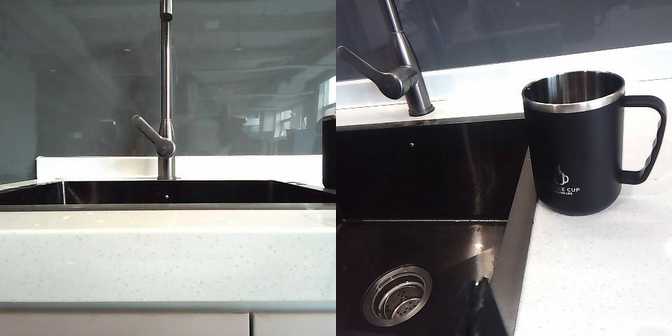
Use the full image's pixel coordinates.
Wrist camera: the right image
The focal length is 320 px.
gripper opening for the mug located at (577, 140): 11 centimeters
sensor-to-mug located at (577, 140) distance: 25 centimeters
